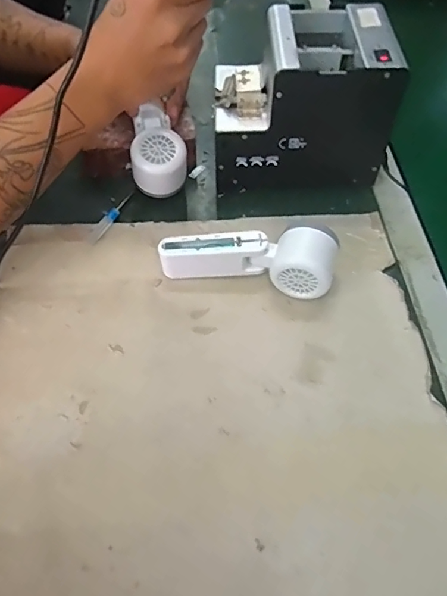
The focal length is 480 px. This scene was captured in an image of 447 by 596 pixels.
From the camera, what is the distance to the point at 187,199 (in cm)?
55.4

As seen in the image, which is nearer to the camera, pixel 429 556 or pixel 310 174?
pixel 429 556

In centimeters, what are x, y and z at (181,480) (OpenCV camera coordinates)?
(-3.2, 13.9, 36.5)

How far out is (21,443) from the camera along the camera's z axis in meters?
0.378

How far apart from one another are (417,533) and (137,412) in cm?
22.8

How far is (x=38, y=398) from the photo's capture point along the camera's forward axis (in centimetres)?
39.8

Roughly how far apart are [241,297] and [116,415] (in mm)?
163

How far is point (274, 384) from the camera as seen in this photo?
0.418 metres

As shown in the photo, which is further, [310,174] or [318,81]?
[310,174]

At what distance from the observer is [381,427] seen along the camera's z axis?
39.2 centimetres

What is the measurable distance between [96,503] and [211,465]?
3.51 inches

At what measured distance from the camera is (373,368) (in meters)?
0.424

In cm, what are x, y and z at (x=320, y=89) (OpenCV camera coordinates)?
(9.2, -19.7, 45.4)

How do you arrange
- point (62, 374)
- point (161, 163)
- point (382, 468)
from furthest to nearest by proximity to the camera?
point (161, 163) > point (62, 374) > point (382, 468)

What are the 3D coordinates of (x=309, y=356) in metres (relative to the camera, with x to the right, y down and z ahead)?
(0.078, 0.053, 0.434)

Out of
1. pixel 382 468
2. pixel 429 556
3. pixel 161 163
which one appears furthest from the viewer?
pixel 161 163

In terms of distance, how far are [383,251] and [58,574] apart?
0.405 m

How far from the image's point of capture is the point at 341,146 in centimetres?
50.0

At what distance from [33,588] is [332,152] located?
465mm

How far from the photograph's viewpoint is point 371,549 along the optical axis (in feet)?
1.119

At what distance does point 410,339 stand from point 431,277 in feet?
0.276

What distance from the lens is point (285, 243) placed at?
45.3 cm
